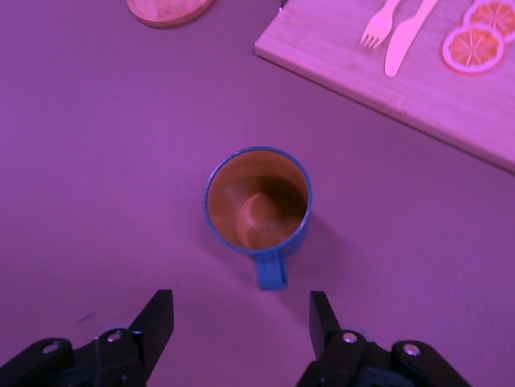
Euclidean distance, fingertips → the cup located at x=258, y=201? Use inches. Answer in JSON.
{"result_in": 6.9}

